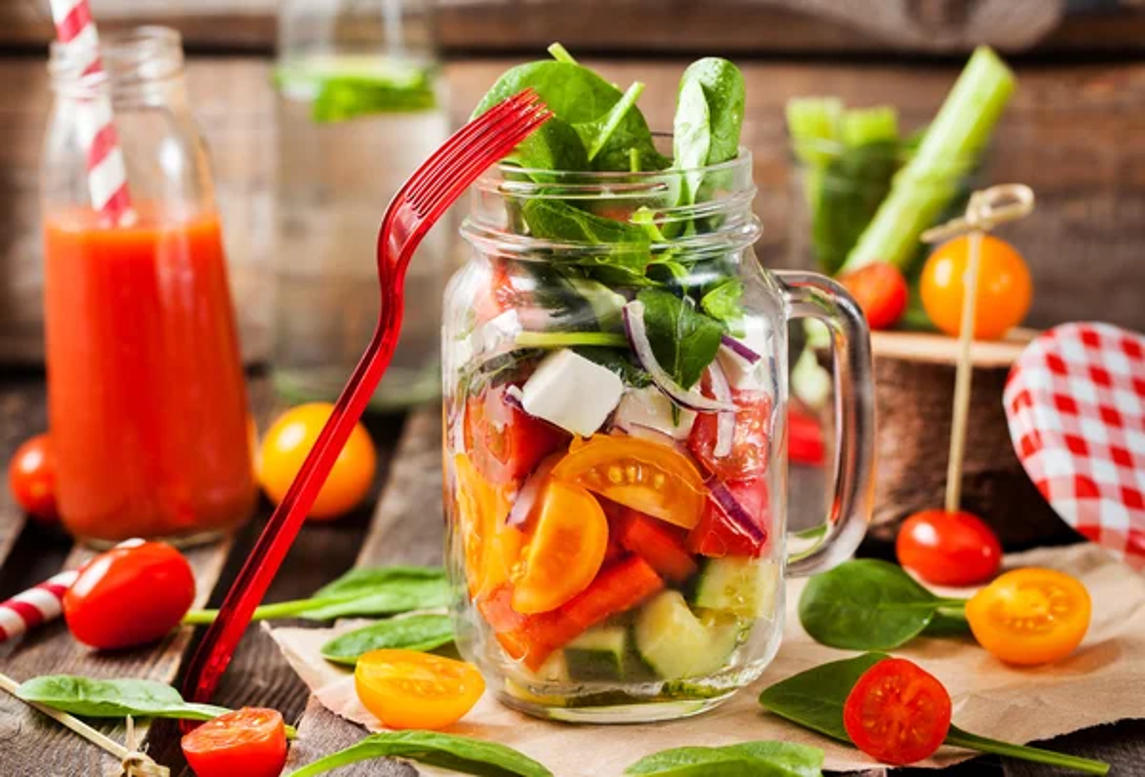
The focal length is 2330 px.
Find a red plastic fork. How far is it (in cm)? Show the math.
Position in the image: (373, 365)
Edge pixels: (189, 697), (527, 90)
Span in pixels = √((527 - 189)² + (697 - 90)²) = 695 px
Physical span ≈ 16.2 cm
Depth = focal length · physical span / span in pixels = 2330 · 16.2 / 695 = 54.3 cm
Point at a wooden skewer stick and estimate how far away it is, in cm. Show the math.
Position in the image: (976, 230)
Edge pixels: (949, 508), (991, 188)
Span in pixels = √((991 - 949)² + (508 - 188)²) = 323 px
Physical span ≈ 8.9 cm
Depth = focal length · physical span / span in pixels = 2330 · 8.9 / 323 = 64.2 cm
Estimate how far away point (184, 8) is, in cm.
84.6
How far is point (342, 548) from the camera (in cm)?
68.9
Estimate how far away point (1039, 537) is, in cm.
67.5
